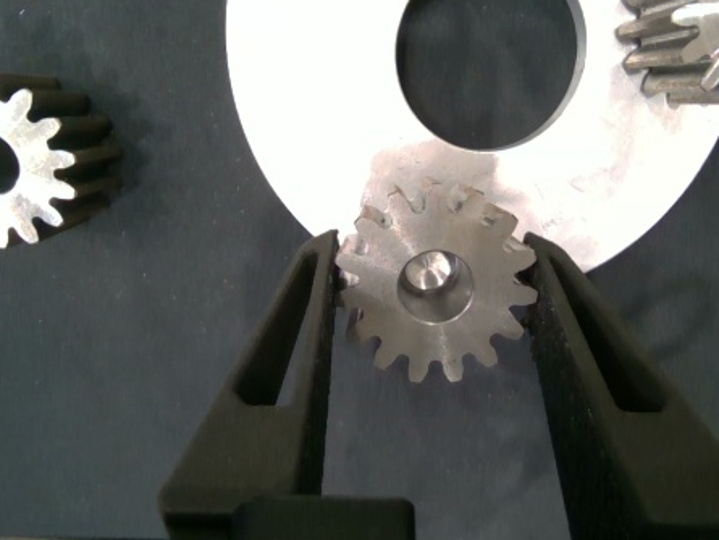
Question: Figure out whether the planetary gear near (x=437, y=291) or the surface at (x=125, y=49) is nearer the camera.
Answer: The planetary gear near (x=437, y=291).

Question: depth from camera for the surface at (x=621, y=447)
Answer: Around 2.8 in.

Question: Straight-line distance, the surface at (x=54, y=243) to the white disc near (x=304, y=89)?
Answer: Around 3.5 in.

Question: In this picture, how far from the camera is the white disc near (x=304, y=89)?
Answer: Around 5.5 in.

